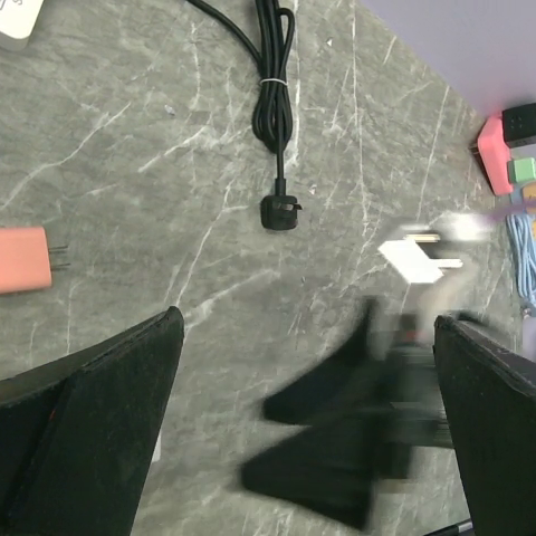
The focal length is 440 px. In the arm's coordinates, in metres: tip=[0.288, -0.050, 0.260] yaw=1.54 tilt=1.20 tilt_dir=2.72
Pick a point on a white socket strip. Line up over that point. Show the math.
White socket strip: pixel (5, 22)
Where the gripper would land: (85, 328)
Error right in the picture: about -0.075 m
Error up in the picture: about 0.195 m
Picture right, in the arm's axes = (cos(yaw), sin(yaw)) = (cos(1.54), sin(1.54)) = (0.031, 1.000)
Picture up, in the arm's axes = (-sin(yaw), cos(yaw)) = (-1.000, 0.031)
Move = error right * picture right + error up * picture up = -0.075 * (0.031, 1.000) + 0.195 * (-1.000, 0.031) = (-0.197, -0.069) m
Target = tip + move = (0.288, -0.050) + (-0.197, -0.069) = (0.091, -0.119) m
Distance to move = sqrt((-0.197)^2 + (-0.069)^2) = 0.209 m
Lined up before moving (within 0.02 m)? 0.209 >= 0.02, so no
